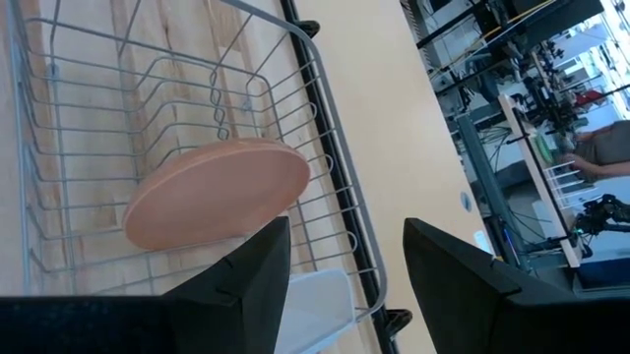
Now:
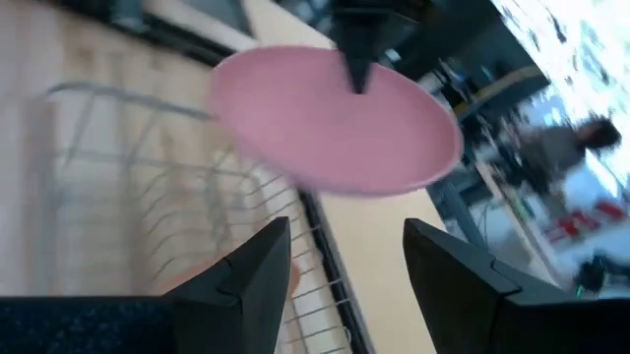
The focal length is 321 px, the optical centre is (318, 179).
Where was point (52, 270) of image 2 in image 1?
[46, 149]
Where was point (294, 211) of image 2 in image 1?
[304, 116]
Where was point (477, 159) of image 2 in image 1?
[500, 92]
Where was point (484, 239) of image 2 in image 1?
[494, 174]
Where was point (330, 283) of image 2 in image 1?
[337, 191]
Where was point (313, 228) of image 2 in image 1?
[322, 134]
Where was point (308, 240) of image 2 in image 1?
[317, 147]
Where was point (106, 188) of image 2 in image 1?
[99, 70]
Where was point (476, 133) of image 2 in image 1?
[503, 63]
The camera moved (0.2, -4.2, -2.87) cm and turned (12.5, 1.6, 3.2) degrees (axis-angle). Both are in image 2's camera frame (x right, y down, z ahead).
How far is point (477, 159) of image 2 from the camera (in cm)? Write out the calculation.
Match in image 1: (500, 92)
Lens distortion: small
Corrected for the turn = (500, 92) rotated by (-12.5, -1.6, -3.2) degrees = (479, 156)
Disparity in y = 156 − 159 = -3 px, too small to triangulate
Estimated depth ≈ 264.6 cm
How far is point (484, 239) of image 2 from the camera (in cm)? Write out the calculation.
Match in image 1: (494, 174)
Lens distortion: small
Corrected for the turn = (494, 174) rotated by (-12.5, -1.6, -3.2) degrees = (487, 235)
Disparity in y = 235 − 239 = -4 px, too small to triangulate
Estimated depth ≈ 242.2 cm
